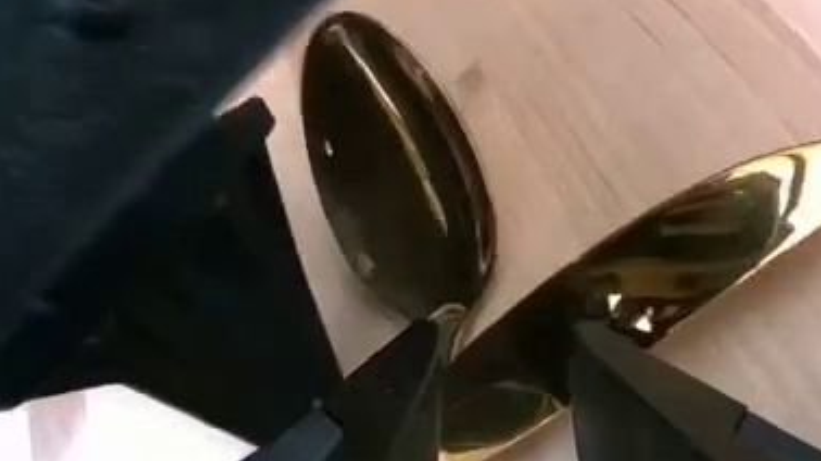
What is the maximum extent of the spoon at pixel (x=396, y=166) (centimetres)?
approx. 6.6 cm
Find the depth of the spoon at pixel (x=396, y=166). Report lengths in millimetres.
approx. 131 mm
